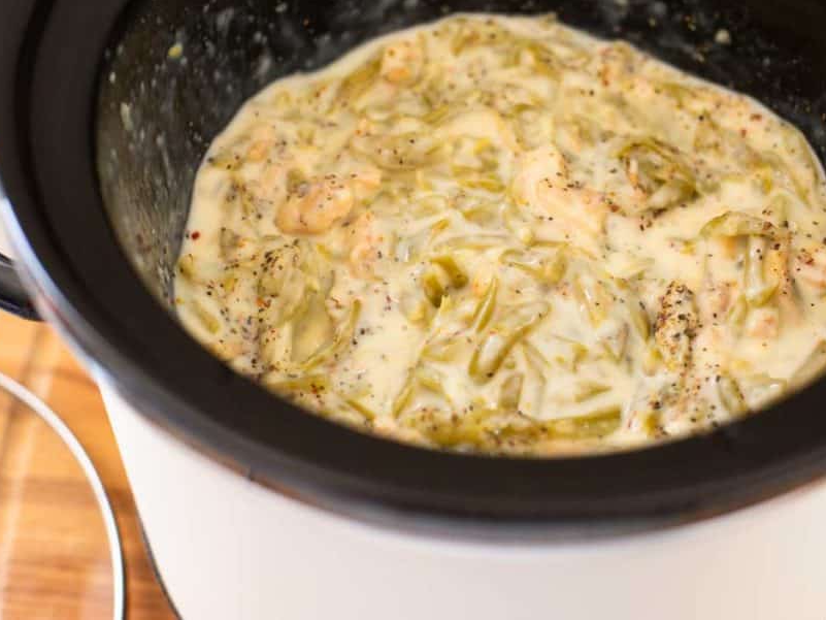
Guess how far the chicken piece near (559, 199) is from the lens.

Roughly 0.632 m.

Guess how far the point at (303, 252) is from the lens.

Roughly 0.621 m.

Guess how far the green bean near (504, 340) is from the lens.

Roughly 0.588 m.

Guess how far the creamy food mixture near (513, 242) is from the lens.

Roughly 0.627 m.

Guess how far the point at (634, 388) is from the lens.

Roughly 0.588 m.

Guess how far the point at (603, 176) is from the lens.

Roughly 0.654 m.

